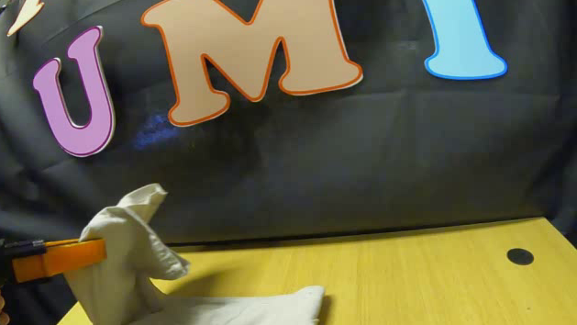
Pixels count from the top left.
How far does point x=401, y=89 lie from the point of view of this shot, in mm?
469 mm
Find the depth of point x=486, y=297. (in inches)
13.7 in
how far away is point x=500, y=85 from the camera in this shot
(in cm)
42.4 cm
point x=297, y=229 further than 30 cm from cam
yes
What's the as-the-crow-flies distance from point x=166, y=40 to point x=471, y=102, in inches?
22.0 in
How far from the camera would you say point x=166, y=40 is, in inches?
18.8 in
